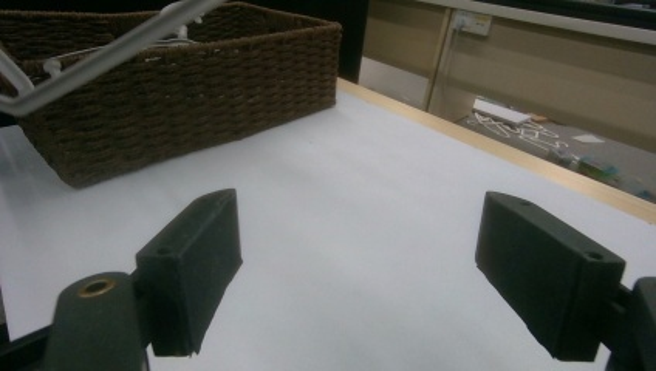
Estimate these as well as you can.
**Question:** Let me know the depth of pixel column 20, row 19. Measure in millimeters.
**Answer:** 452

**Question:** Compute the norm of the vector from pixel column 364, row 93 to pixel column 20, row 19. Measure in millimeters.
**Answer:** 519

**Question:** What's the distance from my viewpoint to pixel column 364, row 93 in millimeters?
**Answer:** 636

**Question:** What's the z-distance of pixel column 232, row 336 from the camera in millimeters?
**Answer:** 222

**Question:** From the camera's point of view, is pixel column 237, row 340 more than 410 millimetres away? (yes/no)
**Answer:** no

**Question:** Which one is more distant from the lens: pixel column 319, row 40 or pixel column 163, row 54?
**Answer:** pixel column 319, row 40

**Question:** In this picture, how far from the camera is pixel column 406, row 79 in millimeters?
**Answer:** 2044

